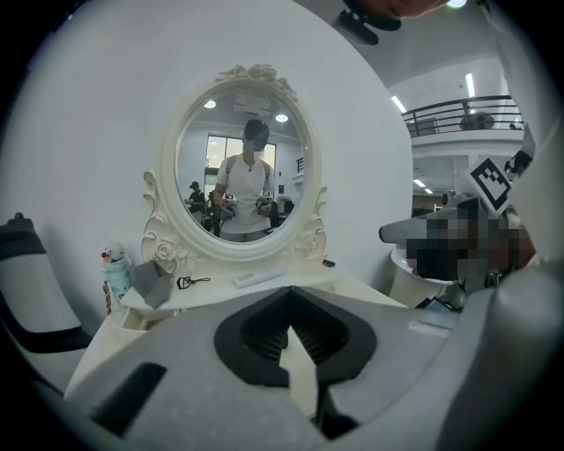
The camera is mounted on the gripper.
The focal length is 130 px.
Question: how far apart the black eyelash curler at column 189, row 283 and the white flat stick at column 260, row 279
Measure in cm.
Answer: 21.0 centimetres

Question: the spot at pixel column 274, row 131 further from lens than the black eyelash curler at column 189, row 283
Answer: Yes

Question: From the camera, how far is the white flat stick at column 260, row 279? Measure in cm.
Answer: 38.9 centimetres

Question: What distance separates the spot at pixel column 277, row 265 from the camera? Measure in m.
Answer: 0.476 metres

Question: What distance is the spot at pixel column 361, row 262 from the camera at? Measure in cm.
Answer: 74.8 centimetres

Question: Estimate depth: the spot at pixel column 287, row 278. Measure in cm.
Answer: 42.4 centimetres

